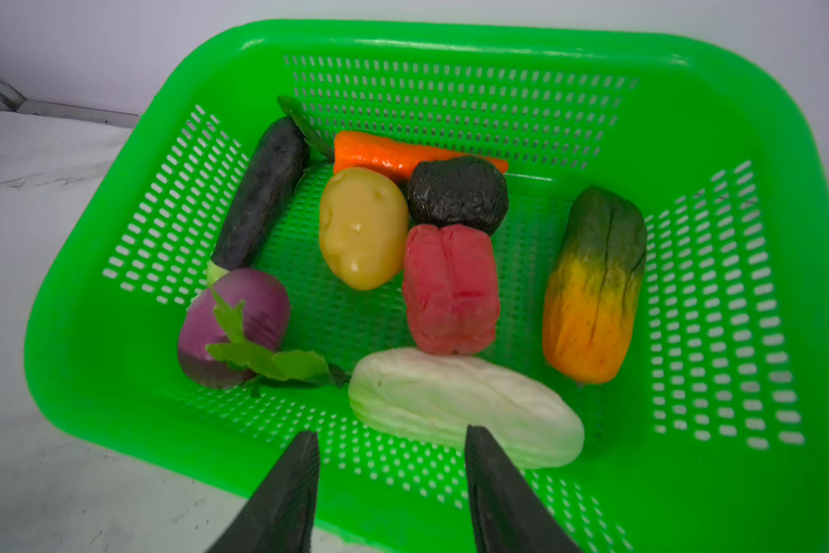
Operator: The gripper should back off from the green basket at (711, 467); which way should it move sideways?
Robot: left
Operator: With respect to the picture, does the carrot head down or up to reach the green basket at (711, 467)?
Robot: down
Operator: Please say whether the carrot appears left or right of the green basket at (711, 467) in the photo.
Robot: left
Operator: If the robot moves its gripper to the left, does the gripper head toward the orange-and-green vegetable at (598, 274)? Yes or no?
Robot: No.
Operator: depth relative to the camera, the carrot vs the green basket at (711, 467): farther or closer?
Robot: farther
